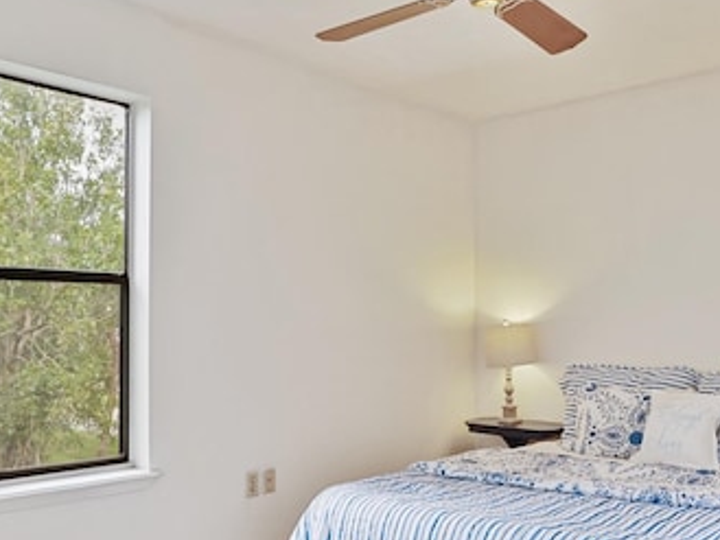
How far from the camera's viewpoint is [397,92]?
15.2ft

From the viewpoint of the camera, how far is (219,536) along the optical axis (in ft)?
11.9

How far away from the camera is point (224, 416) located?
3.70 m

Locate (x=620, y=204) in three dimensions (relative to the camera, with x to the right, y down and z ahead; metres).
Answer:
(1.45, -0.36, 4.56)

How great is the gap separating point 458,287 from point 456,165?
76cm

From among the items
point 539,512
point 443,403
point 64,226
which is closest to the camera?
point 539,512

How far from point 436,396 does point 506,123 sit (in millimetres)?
1730

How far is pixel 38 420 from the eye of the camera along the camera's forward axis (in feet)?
10.5

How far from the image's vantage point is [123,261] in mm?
3509

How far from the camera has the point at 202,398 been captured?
361 cm

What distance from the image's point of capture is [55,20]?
3.22m

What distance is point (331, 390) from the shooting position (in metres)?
4.22

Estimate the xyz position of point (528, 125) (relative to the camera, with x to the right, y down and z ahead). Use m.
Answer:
(1.02, -0.86, 5.00)

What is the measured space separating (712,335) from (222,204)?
254 cm

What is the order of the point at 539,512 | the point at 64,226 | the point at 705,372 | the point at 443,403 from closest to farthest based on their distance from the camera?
the point at 539,512
the point at 64,226
the point at 705,372
the point at 443,403

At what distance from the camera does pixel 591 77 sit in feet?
14.2

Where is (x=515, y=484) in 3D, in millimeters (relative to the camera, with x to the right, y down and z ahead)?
(577, 797, 2984)

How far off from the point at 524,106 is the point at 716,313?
1635mm

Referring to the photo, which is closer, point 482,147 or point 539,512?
point 539,512

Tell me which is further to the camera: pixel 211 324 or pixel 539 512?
pixel 211 324

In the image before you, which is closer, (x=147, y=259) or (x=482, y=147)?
(x=147, y=259)

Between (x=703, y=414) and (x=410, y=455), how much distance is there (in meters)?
1.75

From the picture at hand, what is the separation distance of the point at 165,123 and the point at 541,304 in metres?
2.45
